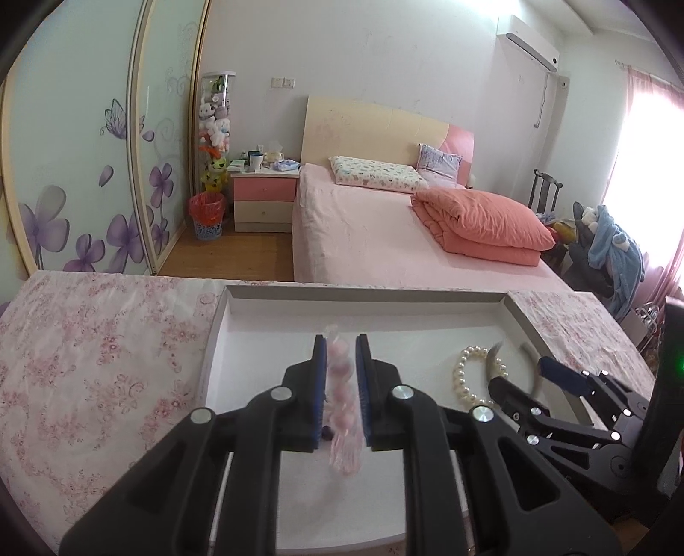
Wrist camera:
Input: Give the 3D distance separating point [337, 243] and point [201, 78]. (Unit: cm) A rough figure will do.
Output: 169 cm
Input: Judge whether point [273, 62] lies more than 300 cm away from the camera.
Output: nope
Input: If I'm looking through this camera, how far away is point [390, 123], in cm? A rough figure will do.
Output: 179 cm
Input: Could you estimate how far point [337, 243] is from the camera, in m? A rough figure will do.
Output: 1.02 m
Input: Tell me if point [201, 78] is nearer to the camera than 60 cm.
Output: nope
